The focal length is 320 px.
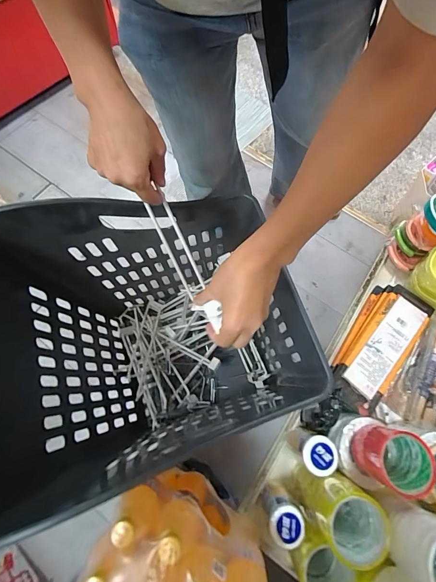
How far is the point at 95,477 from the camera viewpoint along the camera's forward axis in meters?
0.560

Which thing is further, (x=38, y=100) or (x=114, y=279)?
(x=38, y=100)

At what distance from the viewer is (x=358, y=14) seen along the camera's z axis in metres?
0.410

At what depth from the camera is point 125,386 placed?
0.804m

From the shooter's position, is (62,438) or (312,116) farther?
(312,116)

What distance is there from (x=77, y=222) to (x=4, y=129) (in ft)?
3.403

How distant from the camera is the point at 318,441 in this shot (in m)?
0.623

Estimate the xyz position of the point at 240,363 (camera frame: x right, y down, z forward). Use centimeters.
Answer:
(6.3, 18.4, 87.6)

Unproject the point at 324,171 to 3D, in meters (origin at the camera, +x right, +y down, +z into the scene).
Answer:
(0.101, -0.114, 0.281)

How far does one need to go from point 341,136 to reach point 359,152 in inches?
0.90

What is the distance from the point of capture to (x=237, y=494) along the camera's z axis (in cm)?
82.5

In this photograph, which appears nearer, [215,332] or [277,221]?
[277,221]

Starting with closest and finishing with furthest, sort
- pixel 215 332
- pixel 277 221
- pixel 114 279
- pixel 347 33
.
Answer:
pixel 277 221 < pixel 215 332 < pixel 347 33 < pixel 114 279

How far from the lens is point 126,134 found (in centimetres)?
31.7

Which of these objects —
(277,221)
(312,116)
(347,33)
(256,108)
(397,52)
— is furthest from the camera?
(256,108)

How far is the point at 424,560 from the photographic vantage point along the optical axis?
0.442m

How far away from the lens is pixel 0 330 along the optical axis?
451mm

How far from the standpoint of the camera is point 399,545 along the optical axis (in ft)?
1.633

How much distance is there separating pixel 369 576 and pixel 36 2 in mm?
870

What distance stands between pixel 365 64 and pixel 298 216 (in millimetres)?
134

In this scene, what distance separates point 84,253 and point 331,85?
1.797ft

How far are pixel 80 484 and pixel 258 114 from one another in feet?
4.143

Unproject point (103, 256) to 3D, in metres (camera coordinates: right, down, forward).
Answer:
(-0.215, -0.071, 0.607)
